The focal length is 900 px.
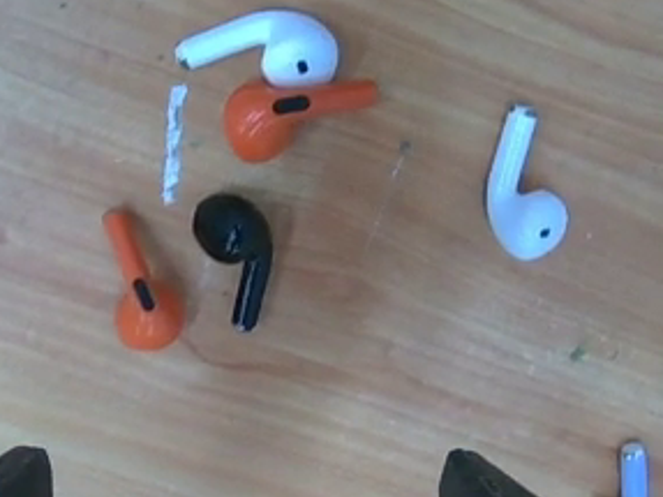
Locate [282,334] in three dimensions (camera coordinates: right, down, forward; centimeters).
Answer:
(-1.2, 2.1, 21.5)

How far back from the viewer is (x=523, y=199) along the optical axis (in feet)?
0.66

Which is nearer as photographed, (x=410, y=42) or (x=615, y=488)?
(x=410, y=42)

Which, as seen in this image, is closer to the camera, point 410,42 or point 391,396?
point 410,42

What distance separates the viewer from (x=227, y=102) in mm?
193

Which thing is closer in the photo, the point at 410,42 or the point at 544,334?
the point at 410,42

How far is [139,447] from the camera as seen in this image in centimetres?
22.2

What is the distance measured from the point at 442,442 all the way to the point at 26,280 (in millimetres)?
110

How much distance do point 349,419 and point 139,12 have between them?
106 millimetres

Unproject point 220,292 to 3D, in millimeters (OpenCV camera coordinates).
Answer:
(-26, 11, 211)

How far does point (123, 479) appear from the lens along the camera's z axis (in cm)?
22.4

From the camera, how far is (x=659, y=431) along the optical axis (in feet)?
0.75

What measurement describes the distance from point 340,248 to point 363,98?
3.5 centimetres

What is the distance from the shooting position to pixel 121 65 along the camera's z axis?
196mm

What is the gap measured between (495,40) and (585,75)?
0.070ft

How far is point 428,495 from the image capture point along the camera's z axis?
23.0cm

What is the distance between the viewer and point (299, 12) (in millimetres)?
194

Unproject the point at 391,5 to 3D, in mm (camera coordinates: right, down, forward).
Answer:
(12, -50, 195)

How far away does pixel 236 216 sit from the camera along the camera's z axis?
19.8 centimetres

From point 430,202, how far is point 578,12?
0.163 ft

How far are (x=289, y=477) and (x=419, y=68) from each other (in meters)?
0.10
